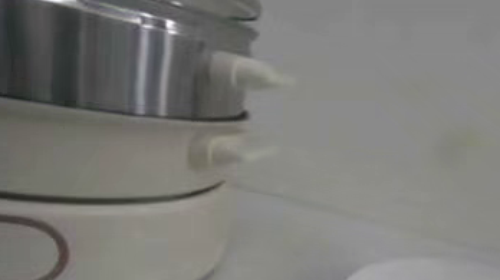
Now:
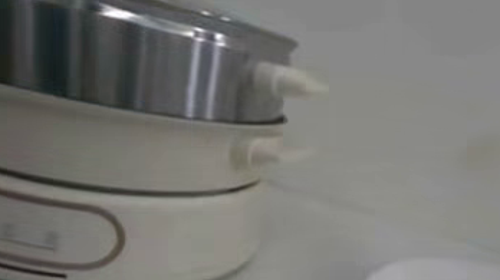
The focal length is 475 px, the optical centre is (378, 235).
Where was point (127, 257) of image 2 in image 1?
[71, 273]
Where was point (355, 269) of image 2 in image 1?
[330, 273]
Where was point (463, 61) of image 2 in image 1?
[434, 53]
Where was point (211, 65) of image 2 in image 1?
[162, 55]
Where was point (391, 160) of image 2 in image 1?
[363, 157]
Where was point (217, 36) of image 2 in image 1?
[168, 23]
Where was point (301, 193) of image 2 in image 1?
[269, 195]
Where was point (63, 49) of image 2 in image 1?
out of view
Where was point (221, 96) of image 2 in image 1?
[175, 91]
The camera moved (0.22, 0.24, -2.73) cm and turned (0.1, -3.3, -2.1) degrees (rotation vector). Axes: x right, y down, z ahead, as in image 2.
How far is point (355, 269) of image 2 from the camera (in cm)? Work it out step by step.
In image 1: (330, 273)
Lens distortion: small
Corrected for the turn = (330, 273) rotated by (-0.1, 3.3, 2.1) degrees = (356, 272)
Parallax in y = 272 - 269 = 3 px, too small to triangulate
Depth ≈ 54.4 cm
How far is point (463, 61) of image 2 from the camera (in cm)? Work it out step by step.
In image 1: (434, 53)
Lens distortion: small
Corrected for the turn = (434, 53) rotated by (-0.1, 3.3, 2.1) degrees = (469, 55)
Parallax in x = 469 - 463 = 6 px, too small to triangulate
Depth ≈ 68.5 cm
